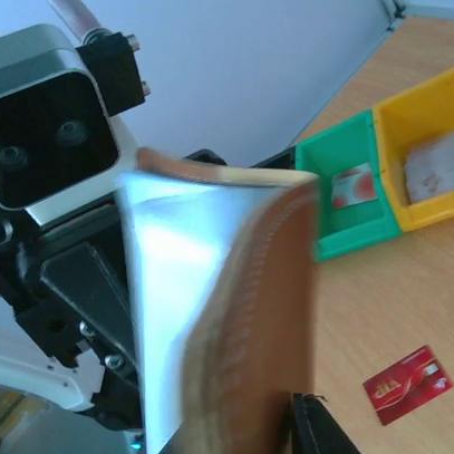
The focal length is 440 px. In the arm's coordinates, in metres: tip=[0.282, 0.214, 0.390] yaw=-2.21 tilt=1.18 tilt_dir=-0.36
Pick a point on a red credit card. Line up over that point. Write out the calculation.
Red credit card: at (412, 382)
Spot straight below the gripper: (259, 419)
Error right in the picture ≈ -0.063 m (measured in the arm's xy plane; from this camera angle, the point appears right of the landing spot)
Error up in the picture ≈ 0.149 m
Picture right, in the arm's axes = (cos(yaw), sin(yaw)) = (cos(-2.21), sin(-2.21)) = (-0.597, -0.803)
Picture up, in the arm's axes = (-sin(yaw), cos(yaw)) = (0.803, -0.597)
Move = error right × picture right + error up × picture up = -0.063 × (-0.597, -0.803) + 0.149 × (0.803, -0.597) = (0.157, -0.038) m
Target = tip + move = (0.282, 0.214) + (0.157, -0.038) = (0.439, 0.176) m
Distance to move = √(0.157² + (-0.038)²) = 0.162 m
Lined up already (within 0.02 m)? 0.162 ≥ 0.02, so no
